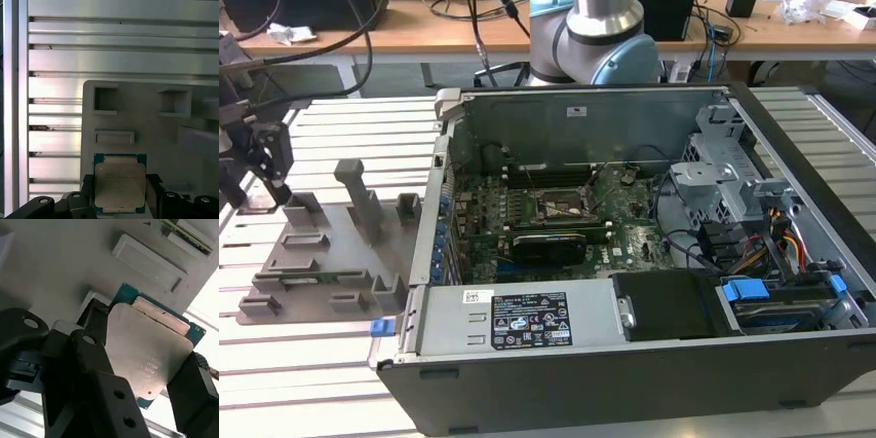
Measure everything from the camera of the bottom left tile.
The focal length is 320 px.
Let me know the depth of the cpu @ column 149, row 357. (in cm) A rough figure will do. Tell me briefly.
It's about 15cm away.

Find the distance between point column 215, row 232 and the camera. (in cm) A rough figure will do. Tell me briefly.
It's roughly 23cm from the lens.

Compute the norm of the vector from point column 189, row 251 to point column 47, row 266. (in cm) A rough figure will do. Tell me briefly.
approx 11cm

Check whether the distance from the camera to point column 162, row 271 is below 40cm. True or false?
true

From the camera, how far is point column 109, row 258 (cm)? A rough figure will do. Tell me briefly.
Somewhere near 25cm.

